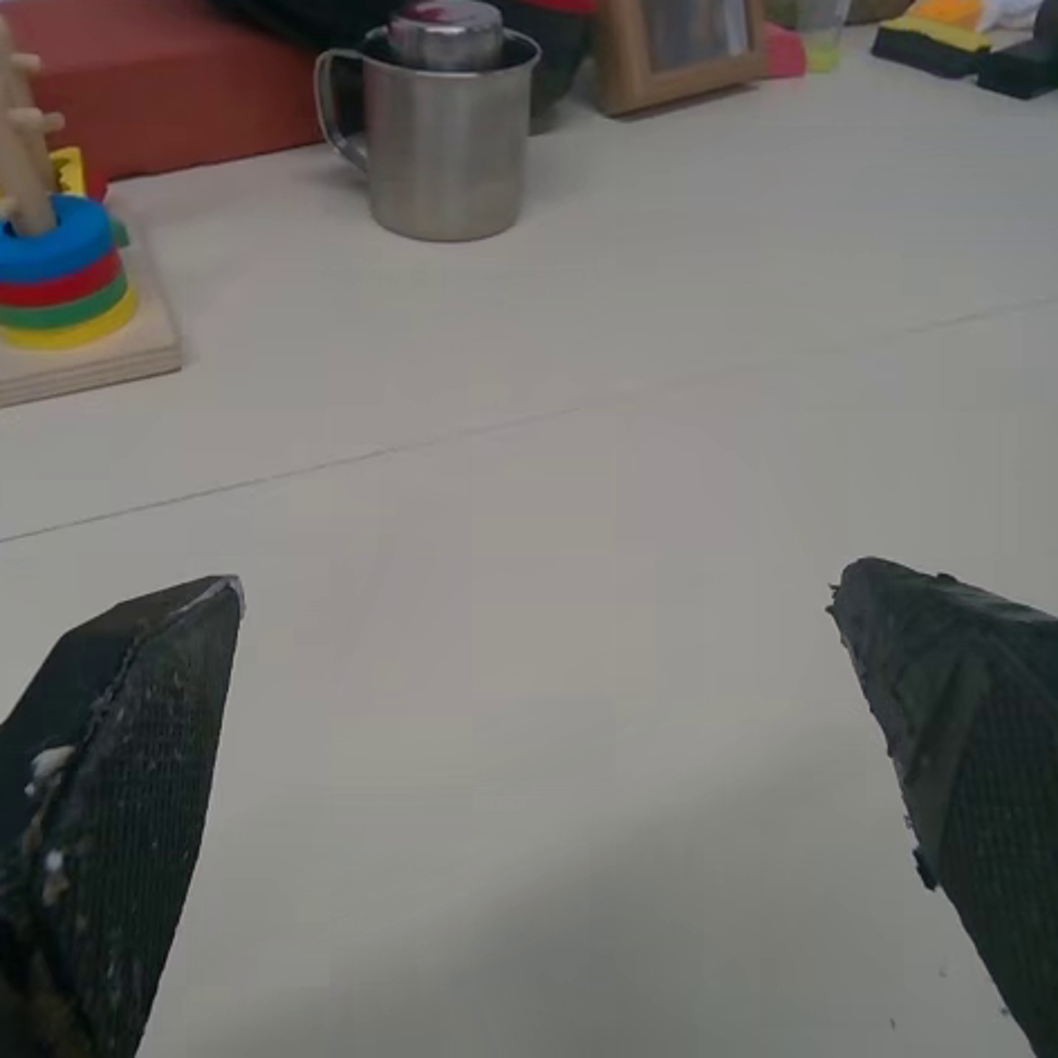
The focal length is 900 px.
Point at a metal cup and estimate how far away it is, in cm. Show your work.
Pixel: (444, 151)
Edge pixels: (425, 238), (427, 70)
Span in pixels = sqrt((427 - 425)^2 + (238 - 70)^2) = 168 px
Real span ≈ 6.6 cm
Depth = focal length * real span / span in pixels = 900 * 6.6 / 168 = 35.4 cm
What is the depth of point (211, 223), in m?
0.38
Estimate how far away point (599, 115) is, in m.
0.51
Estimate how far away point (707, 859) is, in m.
0.18
